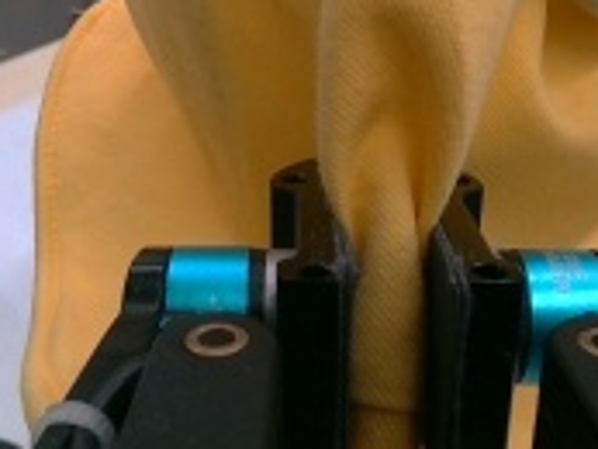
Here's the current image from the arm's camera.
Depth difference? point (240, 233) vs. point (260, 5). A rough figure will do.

52mm

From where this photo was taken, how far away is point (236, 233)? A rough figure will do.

171mm

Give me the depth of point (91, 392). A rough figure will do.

71mm

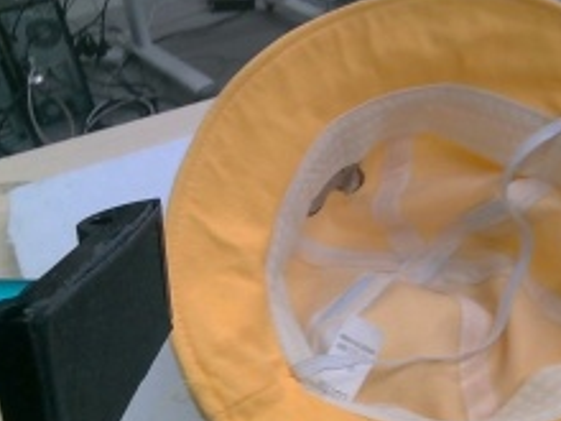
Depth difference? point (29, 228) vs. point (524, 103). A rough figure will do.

84mm

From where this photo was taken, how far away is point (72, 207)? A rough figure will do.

340mm

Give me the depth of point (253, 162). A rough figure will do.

223mm

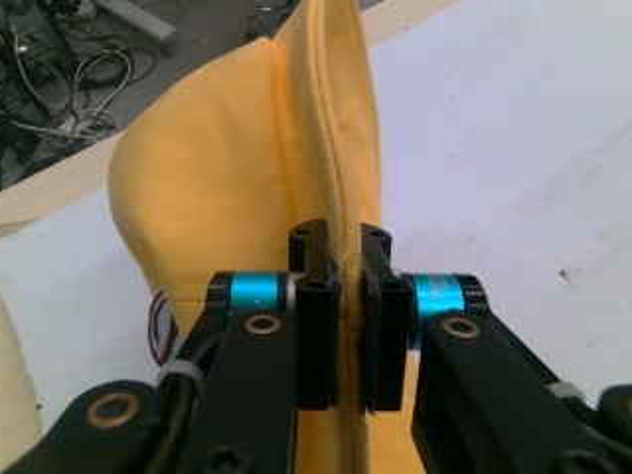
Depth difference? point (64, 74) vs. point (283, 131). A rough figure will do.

1179mm

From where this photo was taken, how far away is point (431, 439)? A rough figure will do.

73mm

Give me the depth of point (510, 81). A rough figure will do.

359mm

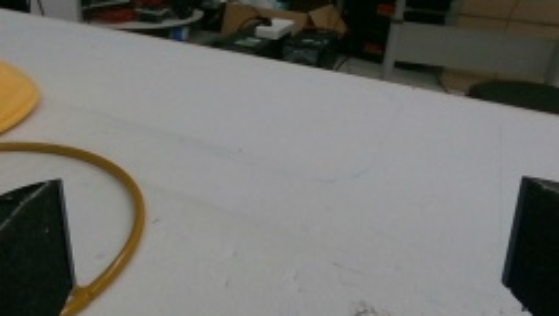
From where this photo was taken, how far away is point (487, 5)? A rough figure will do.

2367mm

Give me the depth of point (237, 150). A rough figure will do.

291mm

